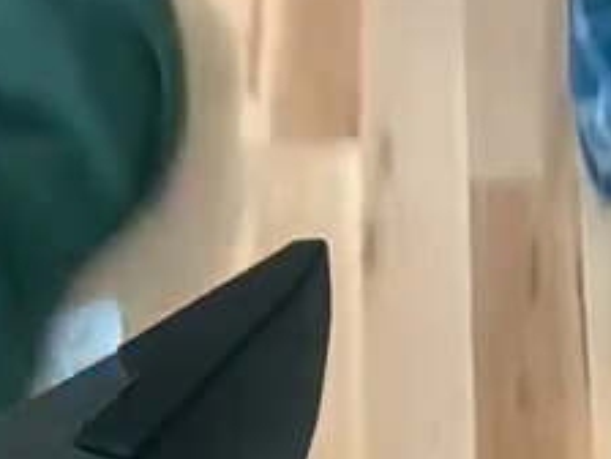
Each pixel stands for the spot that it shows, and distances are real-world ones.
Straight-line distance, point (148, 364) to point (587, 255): 28cm.
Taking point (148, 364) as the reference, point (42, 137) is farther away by 29cm.
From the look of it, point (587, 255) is 33cm from the camera.
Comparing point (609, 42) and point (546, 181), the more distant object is point (546, 181).
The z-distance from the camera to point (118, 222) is 38cm.
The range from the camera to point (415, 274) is 36cm.
